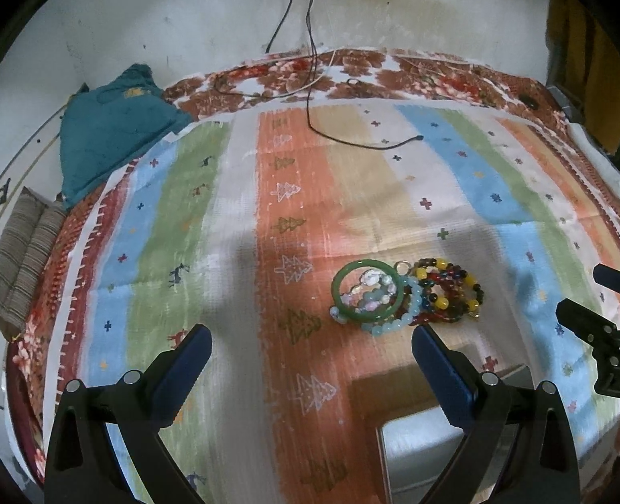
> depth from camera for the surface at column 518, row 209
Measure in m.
0.295 metres
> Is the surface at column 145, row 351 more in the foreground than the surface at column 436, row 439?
no
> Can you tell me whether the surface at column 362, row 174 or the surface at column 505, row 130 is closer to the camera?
the surface at column 362, row 174
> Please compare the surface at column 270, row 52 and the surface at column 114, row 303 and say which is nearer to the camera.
the surface at column 114, row 303
